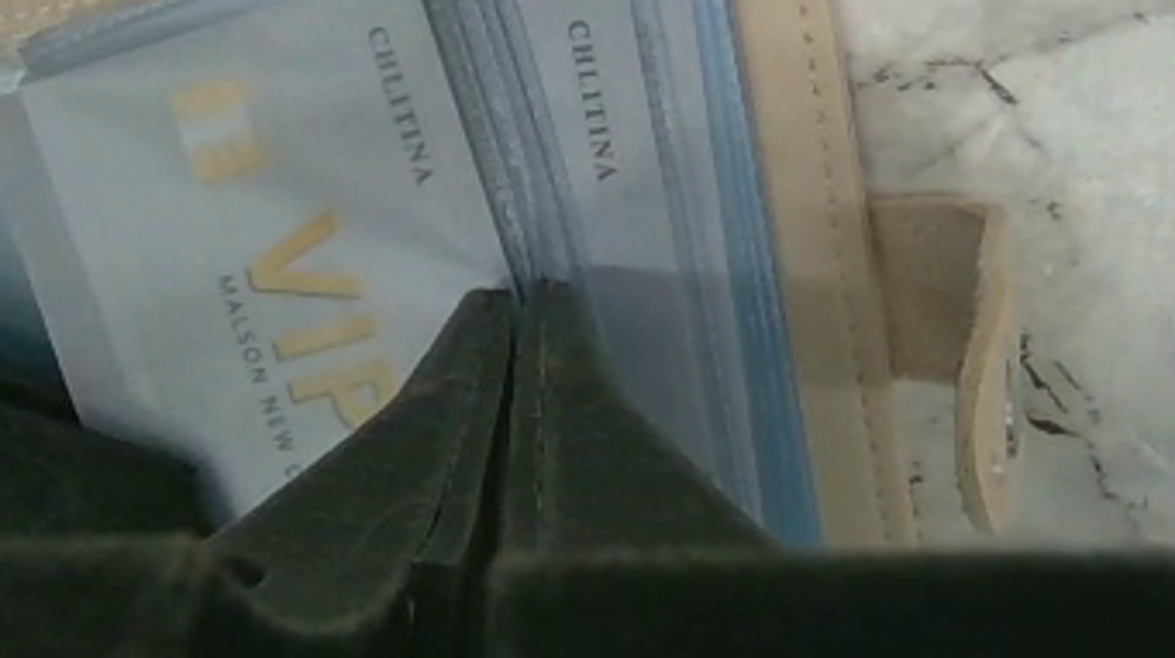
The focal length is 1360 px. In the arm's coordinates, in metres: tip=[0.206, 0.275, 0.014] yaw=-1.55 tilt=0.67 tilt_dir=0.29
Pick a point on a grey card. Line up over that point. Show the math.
Grey card: pixel (242, 211)
Where the gripper would land: (551, 278)
Offset right in the picture ~ -0.033 m
Offset up in the picture ~ 0.011 m
Picture right, in the arm's axes = (cos(yaw), sin(yaw)) = (cos(-1.55), sin(-1.55)) = (0.021, -1.000)
Picture up, in the arm's axes = (-sin(yaw), cos(yaw)) = (1.000, 0.021)
Move = offset right * picture right + offset up * picture up = -0.033 * (0.021, -1.000) + 0.011 * (1.000, 0.021) = (0.010, 0.033) m
Goal = tip + move = (0.206, 0.275) + (0.010, 0.033) = (0.216, 0.308) m
Length of the move = sqrt(0.010**2 + 0.033**2) = 0.034 m
Lined up to begin with (within 0.02 m)? 0.034 >= 0.02, so no
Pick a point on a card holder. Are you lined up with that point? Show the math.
Card holder: pixel (656, 87)
Where the gripper would land: (551, 278)
Offset right in the picture ~ 0.015 m
Offset up in the picture ~ 0.025 m
Picture right, in the arm's axes = (cos(yaw), sin(yaw)) = (cos(-1.55), sin(-1.55)) = (0.021, -1.000)
Picture up, in the arm's axes = (-sin(yaw), cos(yaw)) = (1.000, 0.021)
Move = offset right * picture right + offset up * picture up = 0.015 * (0.021, -1.000) + 0.025 * (1.000, 0.021) = (0.025, -0.014) m
Goal = tip + move = (0.206, 0.275) + (0.025, -0.014) = (0.231, 0.261) m
Length of the move = sqrt(0.025**2 + (-0.014)**2) = 0.029 m
Lined up (within 0.02 m)? 0.029 >= 0.02, so no
